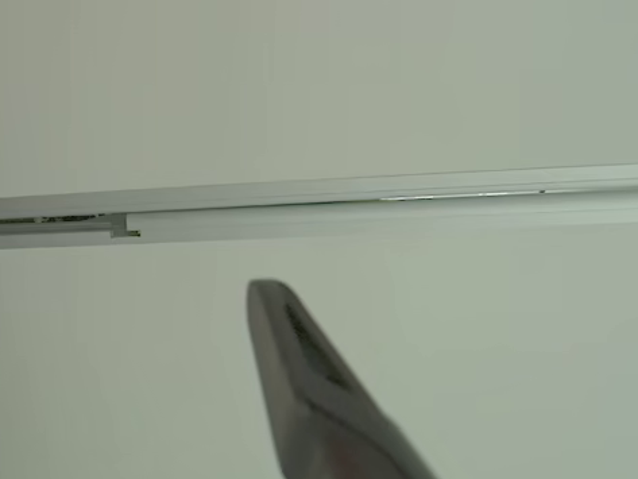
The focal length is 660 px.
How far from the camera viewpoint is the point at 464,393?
3.185ft

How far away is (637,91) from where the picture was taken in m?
0.821

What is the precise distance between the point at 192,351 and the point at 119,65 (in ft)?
1.236

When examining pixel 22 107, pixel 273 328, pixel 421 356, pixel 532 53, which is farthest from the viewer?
pixel 421 356

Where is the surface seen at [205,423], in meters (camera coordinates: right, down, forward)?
(-0.150, 0.252, 0.896)

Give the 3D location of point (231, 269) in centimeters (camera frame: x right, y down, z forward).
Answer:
(-10.3, 3.5, 80.0)

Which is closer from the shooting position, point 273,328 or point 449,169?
point 273,328

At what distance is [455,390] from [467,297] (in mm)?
148

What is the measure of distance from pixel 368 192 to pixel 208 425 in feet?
1.254

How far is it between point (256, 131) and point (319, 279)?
211 millimetres

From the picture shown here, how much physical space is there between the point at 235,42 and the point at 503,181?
1.139 ft

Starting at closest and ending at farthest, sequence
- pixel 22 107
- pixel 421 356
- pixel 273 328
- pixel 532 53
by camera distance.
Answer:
1. pixel 273 328
2. pixel 22 107
3. pixel 532 53
4. pixel 421 356

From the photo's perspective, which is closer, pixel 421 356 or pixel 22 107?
pixel 22 107

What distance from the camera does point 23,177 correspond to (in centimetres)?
67.3

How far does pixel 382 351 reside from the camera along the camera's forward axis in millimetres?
911

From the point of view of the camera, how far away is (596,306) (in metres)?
0.939

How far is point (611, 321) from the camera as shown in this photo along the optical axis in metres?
0.954

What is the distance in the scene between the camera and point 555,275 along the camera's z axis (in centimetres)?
90.8

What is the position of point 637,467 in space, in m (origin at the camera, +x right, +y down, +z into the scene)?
(0.452, 0.333, 1.092)

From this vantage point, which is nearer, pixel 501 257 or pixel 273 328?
pixel 273 328

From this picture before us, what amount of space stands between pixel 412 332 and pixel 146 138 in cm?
43.0

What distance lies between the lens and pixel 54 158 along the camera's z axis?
0.674 m

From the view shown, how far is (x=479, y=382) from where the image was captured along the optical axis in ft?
3.171
